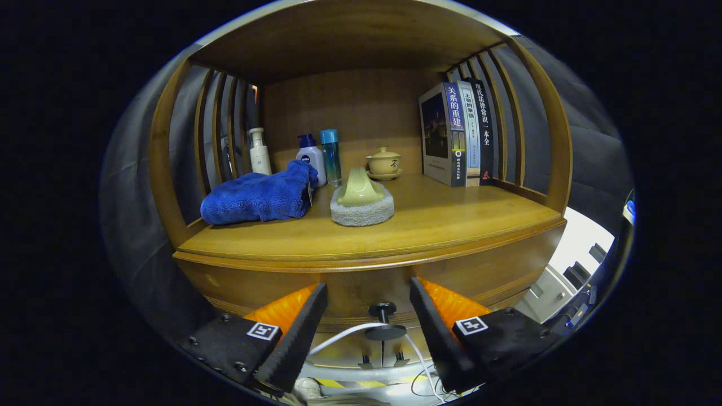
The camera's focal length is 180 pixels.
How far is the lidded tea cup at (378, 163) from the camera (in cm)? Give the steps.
True size: about 7.8 cm
Edges: (366, 165), (400, 162)
Size in the image = sqrt((400 - 366)^2 + (165 - 162)^2) = 34 px
Depth = focal length * true size / size in the image = 180 * 7.8 / 34 = 41.3 cm
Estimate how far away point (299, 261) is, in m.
0.151
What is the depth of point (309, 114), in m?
0.416
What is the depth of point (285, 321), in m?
0.081
